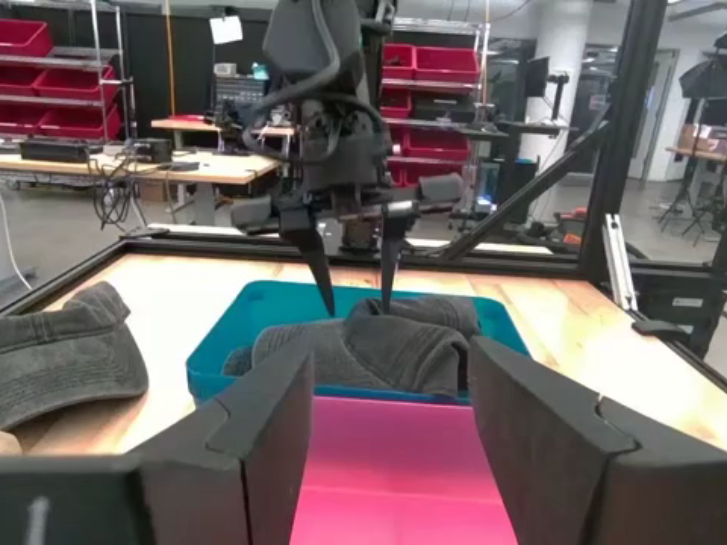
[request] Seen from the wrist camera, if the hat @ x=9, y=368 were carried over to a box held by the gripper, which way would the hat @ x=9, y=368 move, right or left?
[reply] right
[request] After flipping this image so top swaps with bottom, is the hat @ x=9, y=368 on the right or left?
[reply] left
